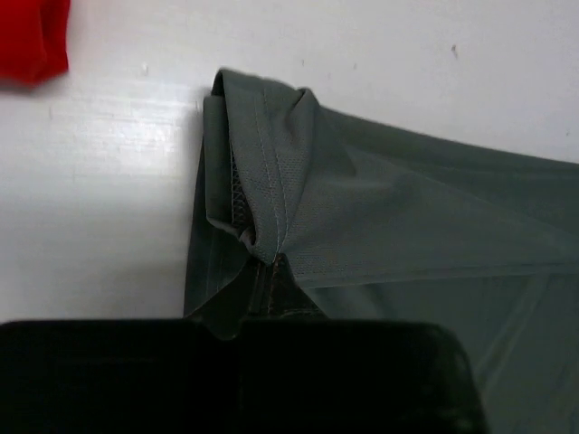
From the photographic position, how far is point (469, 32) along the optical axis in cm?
26.5

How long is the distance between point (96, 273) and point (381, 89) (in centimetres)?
20.9

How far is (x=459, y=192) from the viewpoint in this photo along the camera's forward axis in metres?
0.27

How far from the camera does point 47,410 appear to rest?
3.0cm

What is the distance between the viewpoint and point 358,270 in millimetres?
232

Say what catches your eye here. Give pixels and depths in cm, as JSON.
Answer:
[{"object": "cloth", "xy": [271, 181], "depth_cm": 16.0}, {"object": "red t-shirt", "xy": [32, 41], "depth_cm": 13.6}]

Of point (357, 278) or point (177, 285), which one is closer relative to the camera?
point (177, 285)

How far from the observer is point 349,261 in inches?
8.91

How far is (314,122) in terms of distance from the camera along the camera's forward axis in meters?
0.20

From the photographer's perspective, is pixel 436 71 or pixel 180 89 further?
pixel 436 71

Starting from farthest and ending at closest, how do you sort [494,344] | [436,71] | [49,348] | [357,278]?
[494,344]
[436,71]
[357,278]
[49,348]

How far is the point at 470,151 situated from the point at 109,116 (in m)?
0.25

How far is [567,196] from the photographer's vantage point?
12.46 inches

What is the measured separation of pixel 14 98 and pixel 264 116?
118mm

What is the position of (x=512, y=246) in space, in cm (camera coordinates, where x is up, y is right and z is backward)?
(-2.2, 19.1, -29.3)

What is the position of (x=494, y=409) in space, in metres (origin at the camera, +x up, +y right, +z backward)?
(-0.166, 0.186, -0.309)

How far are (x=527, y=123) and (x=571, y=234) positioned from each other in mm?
113

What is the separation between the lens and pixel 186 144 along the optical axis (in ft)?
0.64
